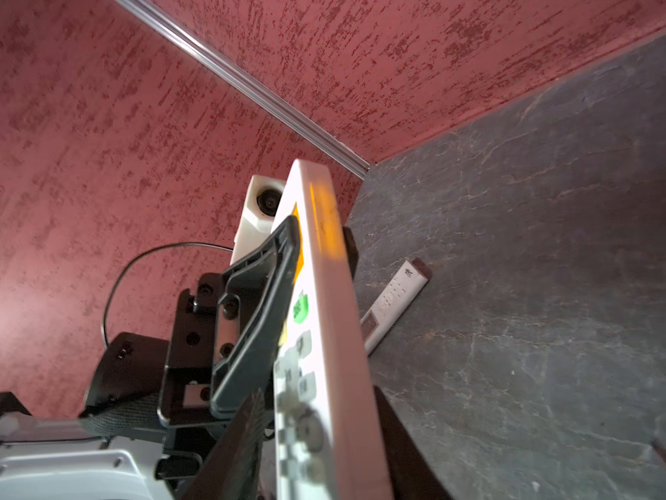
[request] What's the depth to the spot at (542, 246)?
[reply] About 0.315m.
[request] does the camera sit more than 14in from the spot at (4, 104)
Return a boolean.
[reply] True
